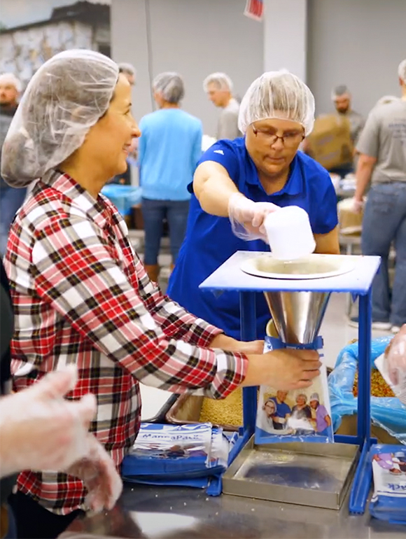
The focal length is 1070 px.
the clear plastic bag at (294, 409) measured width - 0.15 metres
